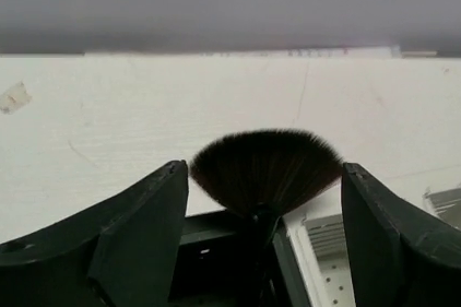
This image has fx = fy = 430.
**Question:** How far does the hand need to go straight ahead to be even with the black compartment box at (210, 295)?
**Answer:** About 0.7 in along the axis.

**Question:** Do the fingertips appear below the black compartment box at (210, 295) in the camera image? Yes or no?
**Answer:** No.

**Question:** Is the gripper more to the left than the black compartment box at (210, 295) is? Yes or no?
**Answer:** no

